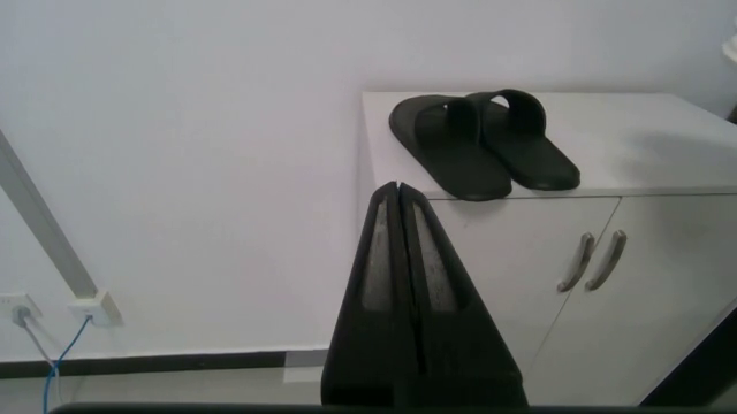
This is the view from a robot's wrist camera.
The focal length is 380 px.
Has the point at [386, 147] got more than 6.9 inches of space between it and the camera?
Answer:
yes
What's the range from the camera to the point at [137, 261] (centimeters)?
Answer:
61.3 centimeters
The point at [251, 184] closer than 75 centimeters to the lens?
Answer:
yes
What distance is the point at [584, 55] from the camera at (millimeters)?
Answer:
490 millimeters
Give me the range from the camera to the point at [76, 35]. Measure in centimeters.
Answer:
42.0 centimeters
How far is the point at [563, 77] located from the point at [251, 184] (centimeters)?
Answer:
45.9 centimeters
